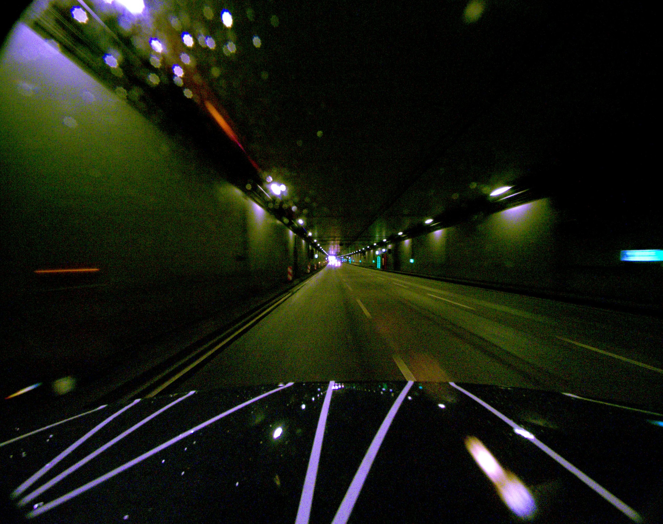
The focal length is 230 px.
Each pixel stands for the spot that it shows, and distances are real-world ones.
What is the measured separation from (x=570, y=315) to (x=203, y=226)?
37.7 feet

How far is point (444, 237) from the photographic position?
18.9m

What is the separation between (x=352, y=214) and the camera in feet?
54.2

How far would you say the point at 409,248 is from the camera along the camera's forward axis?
27.7 meters

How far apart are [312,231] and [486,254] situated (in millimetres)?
17326

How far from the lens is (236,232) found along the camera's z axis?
27.9ft

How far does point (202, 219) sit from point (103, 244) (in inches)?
111

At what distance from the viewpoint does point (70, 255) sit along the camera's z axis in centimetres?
312

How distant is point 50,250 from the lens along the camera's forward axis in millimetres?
2897

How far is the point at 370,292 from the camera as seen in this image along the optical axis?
13.3 meters

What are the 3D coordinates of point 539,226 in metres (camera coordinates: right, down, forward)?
(9.02, -1.65, 10.19)

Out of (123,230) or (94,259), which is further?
(123,230)

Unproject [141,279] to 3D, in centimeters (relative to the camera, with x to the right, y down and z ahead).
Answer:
(-351, 26, 427)

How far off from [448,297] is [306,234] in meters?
18.4

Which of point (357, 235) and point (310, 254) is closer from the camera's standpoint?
point (357, 235)

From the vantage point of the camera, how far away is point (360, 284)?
711 inches

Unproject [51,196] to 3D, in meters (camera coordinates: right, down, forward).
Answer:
(-3.51, -0.85, 2.91)

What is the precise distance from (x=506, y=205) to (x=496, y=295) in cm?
478

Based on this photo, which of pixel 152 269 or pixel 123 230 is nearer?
pixel 123 230

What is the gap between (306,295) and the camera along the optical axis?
1209 cm

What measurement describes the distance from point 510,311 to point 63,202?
36.8 ft

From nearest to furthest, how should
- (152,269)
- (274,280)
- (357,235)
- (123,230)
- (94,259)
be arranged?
(94,259)
(123,230)
(152,269)
(274,280)
(357,235)

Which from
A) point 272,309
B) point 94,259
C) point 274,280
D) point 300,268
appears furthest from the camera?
point 300,268
